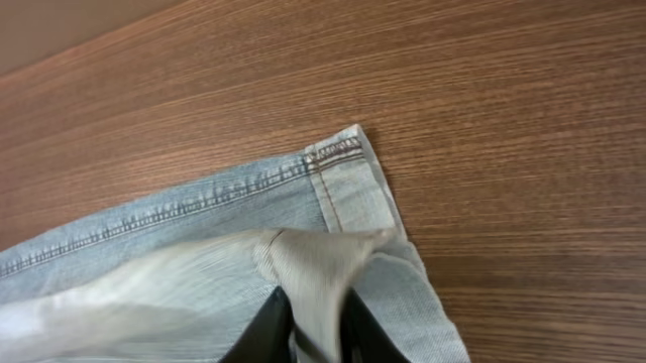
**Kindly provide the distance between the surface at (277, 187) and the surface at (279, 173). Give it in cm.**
0.8

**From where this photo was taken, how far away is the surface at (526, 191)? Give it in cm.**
14.8

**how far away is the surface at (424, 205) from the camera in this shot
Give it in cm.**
16.4

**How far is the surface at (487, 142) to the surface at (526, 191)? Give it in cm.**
2.9

